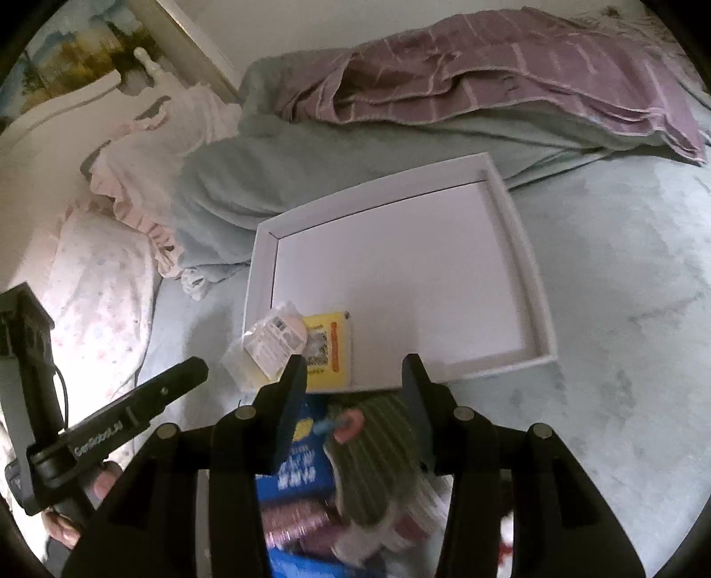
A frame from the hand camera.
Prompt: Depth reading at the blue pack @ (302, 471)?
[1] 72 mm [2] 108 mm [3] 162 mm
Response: 3

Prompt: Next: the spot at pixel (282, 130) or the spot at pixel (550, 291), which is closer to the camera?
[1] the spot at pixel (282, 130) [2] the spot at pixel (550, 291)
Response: 2

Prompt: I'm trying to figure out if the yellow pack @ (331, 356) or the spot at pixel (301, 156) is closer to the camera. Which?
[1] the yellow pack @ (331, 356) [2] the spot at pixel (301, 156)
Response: 1

